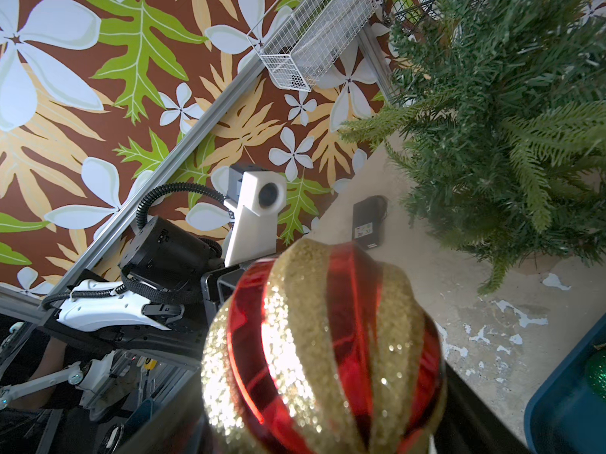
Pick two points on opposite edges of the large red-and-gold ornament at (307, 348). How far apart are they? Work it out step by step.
Real span ~ 6.4 cm
Opposite edges: (205, 348), (440, 348)
Span in pixels = 440 - 205 = 235 px
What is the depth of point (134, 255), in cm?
23.3
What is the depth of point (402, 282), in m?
0.077
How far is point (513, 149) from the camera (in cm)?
22.1
